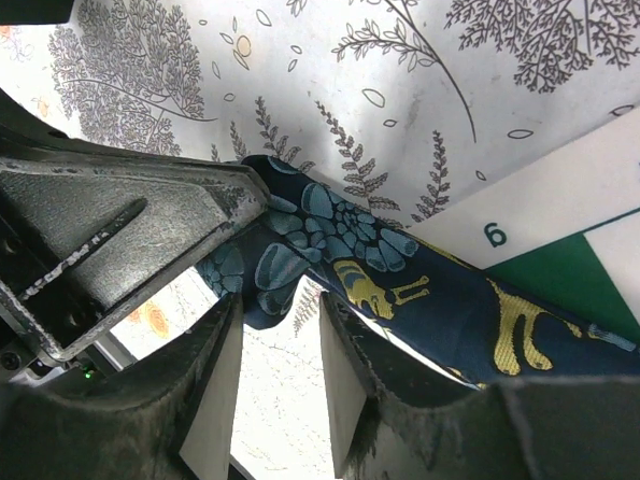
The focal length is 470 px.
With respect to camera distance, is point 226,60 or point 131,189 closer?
point 131,189

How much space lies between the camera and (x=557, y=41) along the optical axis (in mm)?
109

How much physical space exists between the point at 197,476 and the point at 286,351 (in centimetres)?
13.9

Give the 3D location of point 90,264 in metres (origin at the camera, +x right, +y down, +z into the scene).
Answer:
(-0.074, 0.008, 0.144)

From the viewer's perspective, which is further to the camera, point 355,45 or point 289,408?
point 289,408

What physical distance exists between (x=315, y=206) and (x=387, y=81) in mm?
46

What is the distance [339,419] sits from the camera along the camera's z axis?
10.5cm

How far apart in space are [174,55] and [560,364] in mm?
182

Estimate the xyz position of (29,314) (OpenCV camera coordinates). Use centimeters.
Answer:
(-8.9, 2.3, 13.4)

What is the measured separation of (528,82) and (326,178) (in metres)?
0.071

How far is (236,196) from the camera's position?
134mm

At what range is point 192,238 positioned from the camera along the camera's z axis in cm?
13.9

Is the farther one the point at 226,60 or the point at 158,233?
the point at 226,60

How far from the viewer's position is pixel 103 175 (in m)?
0.132

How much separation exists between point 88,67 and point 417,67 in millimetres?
200

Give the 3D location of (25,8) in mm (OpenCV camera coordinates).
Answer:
(-148, -116, 221)

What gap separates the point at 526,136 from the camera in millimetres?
120

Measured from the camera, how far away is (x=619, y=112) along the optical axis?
10.7cm

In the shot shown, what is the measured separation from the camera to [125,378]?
78 millimetres

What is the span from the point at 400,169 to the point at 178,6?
11.7cm

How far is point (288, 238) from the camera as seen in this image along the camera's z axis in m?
0.158

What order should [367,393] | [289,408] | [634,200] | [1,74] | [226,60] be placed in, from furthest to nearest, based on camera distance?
[1,74], [289,408], [226,60], [634,200], [367,393]

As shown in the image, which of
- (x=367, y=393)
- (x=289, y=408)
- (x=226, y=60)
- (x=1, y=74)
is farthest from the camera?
(x=1, y=74)
